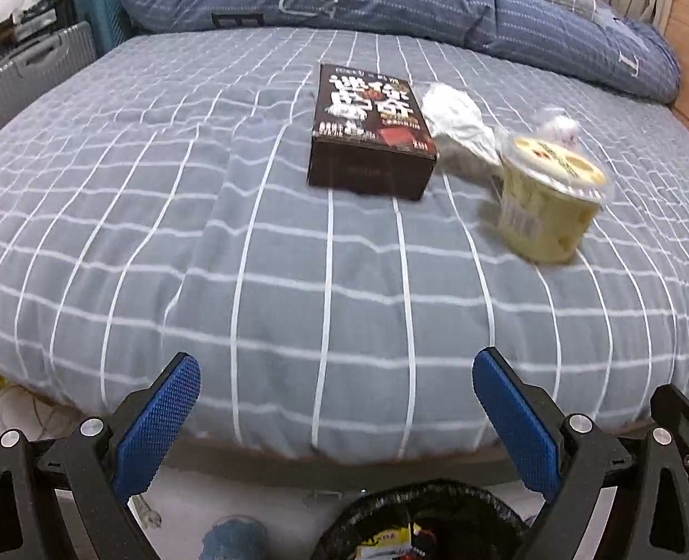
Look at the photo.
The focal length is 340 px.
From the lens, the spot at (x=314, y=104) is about 336 mm away.
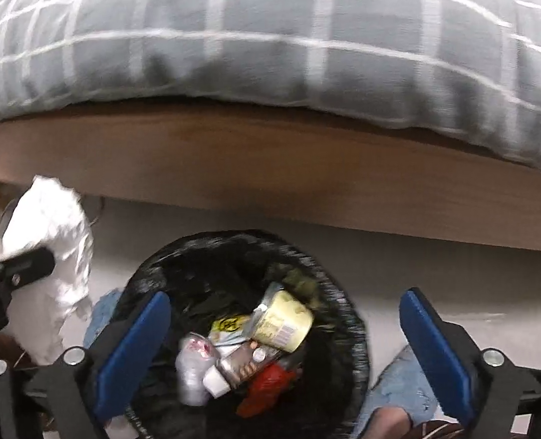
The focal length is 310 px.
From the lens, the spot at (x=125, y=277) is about 587 mm away.
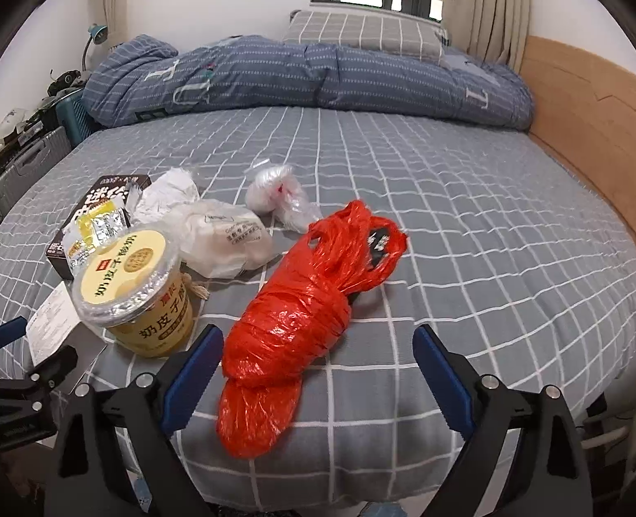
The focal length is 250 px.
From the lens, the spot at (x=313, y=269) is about 141 mm away.
